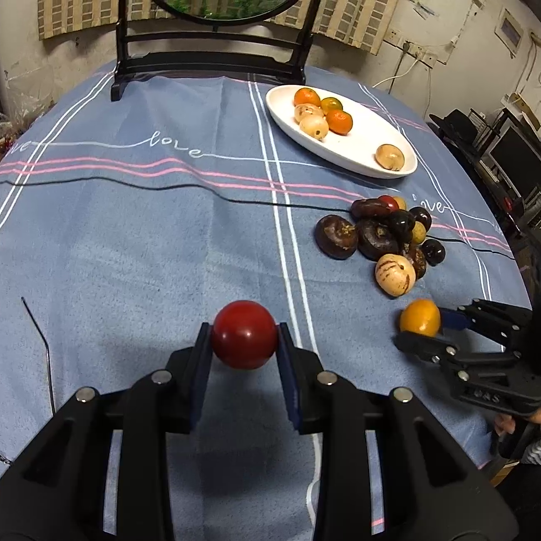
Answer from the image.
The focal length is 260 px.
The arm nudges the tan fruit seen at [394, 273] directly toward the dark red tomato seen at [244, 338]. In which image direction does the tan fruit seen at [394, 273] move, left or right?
Left.
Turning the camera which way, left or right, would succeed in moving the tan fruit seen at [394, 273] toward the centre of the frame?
Right.
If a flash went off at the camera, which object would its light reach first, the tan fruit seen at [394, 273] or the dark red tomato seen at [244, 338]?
The dark red tomato.
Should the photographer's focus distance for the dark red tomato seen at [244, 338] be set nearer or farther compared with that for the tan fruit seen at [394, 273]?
Nearer.
